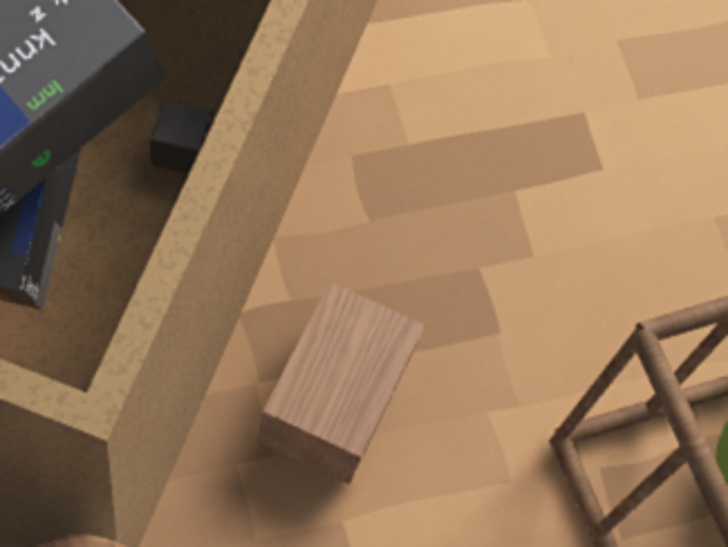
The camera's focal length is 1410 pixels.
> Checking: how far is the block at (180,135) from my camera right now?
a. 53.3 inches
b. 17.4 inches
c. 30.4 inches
c. 30.4 inches
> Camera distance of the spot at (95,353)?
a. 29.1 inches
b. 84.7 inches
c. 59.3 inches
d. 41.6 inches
a. 29.1 inches
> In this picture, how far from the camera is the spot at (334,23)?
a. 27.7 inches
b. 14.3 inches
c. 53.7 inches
a. 27.7 inches
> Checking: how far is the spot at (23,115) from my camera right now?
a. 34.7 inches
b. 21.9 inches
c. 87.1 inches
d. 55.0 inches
b. 21.9 inches
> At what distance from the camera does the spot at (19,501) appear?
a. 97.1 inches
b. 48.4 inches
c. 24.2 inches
c. 24.2 inches
